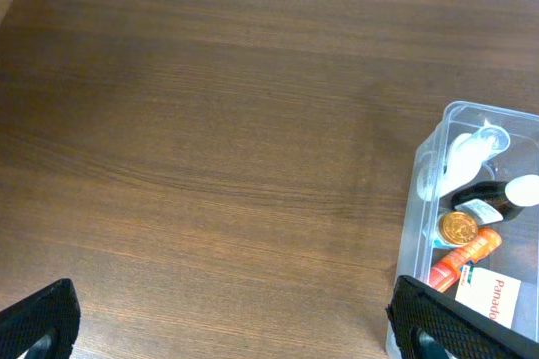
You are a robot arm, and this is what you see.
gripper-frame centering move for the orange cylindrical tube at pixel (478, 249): right 11.4 inches, down 6.9 inches
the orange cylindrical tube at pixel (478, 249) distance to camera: 15.3 inches
